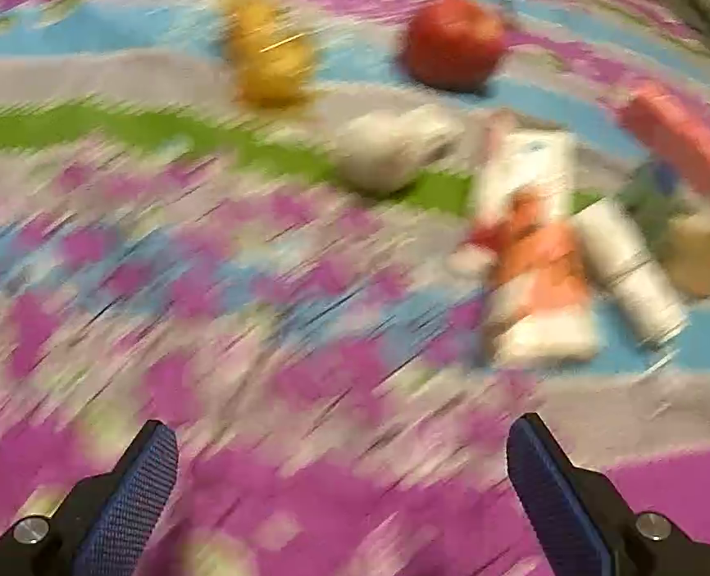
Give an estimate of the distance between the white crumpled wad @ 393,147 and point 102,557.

about 21.7 centimeters

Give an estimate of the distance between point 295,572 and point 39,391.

about 12.0 centimeters

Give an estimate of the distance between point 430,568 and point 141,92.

about 29.2 centimeters

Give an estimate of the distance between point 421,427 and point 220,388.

about 8.1 centimeters

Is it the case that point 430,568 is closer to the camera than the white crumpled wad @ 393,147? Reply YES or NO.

YES

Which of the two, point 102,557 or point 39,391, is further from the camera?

point 39,391

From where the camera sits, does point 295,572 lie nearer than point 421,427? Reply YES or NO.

YES

